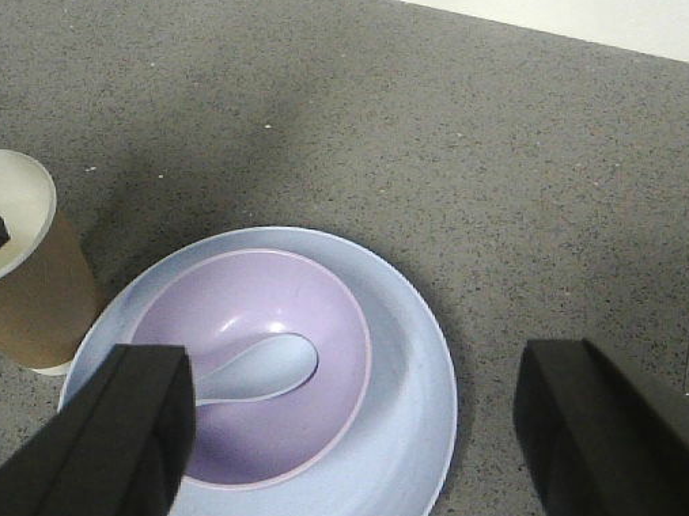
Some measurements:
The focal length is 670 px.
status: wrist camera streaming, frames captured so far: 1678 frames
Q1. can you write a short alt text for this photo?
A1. a gripper's dark fingers reach over a purple bowl with a spoon, resting on a light blue plate beside a brown cup on a speckled grey surface.

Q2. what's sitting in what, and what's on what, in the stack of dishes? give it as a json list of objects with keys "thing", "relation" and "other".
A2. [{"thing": "light blue spoon", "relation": "in", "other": "purple bowl"}, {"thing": "purple bowl", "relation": "on", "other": "light blue plate"}]

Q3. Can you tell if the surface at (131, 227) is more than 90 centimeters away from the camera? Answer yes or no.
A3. No

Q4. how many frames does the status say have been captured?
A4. 1678 frames

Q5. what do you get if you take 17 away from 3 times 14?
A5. 25

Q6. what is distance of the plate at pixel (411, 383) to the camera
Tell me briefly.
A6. Roughly 40.1 centimeters.

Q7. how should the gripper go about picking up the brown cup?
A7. grip it gently around its sides and keep it upright, in case there's something inside.

